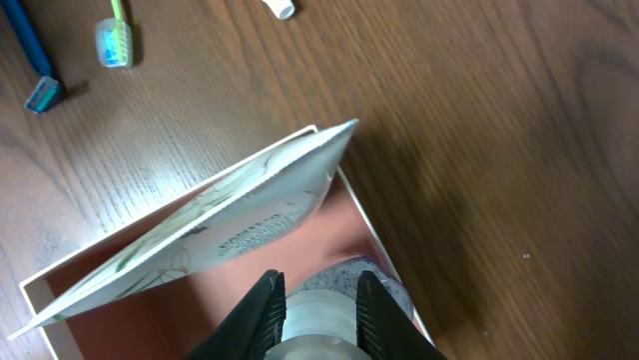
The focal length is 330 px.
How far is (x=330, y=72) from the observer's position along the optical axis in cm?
27.0

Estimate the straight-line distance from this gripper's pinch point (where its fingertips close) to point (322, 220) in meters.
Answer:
0.173

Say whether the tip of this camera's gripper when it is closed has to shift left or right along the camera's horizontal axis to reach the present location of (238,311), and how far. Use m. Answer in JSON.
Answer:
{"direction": "left", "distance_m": 0.017}

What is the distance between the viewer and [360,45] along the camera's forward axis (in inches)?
10.60

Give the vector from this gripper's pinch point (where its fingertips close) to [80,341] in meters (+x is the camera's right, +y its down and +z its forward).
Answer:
(-0.142, 0.063, 0.098)

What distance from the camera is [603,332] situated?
0.265 metres

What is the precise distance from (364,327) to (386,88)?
0.729 feet

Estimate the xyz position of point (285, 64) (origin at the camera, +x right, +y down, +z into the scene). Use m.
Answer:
(-0.026, -0.095, 0.271)

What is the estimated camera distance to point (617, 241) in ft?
0.869

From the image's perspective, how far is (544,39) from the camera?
266mm

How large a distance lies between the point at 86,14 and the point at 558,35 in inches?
15.63

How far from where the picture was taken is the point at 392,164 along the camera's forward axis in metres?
0.269

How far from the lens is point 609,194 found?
0.265 m

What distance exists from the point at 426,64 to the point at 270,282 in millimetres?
241

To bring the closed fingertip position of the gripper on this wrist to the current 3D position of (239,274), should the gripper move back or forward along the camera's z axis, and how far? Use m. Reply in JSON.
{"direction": "forward", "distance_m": 0.175}

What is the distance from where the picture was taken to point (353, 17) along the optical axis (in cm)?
26.9

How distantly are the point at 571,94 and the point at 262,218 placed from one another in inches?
11.75

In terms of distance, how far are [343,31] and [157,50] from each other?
0.520ft

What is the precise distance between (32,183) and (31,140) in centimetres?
3.7

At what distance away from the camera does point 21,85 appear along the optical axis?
10.80 inches

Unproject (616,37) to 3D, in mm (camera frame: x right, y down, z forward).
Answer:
(246, -116, 264)

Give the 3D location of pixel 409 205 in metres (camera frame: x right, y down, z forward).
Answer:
(0.077, 0.022, 0.268)
